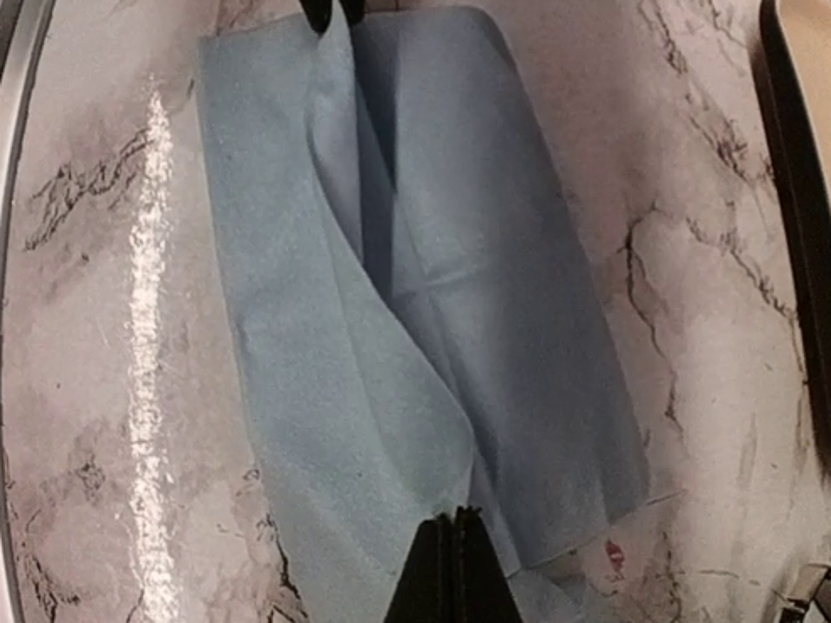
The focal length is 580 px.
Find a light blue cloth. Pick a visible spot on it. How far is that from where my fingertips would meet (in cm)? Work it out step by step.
Where the fingertips would meet: pixel (449, 545), depth ≈ 9.4 cm
Light blue cloth: pixel (334, 154), depth ≈ 11.6 cm
Forward = object depth - fingertip depth = 11.6 - 9.4 = 2.2 cm
Right of the fingertips ≈ -2.3 cm
Down from the fingertips ≈ -7.2 cm
Total distance = √(forward² + right² + down²) = √(2.2² + (-2.3)² + (-7.2)²) = 7.9 cm
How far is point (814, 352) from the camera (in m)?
0.15
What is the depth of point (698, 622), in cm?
12.6
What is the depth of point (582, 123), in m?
0.14
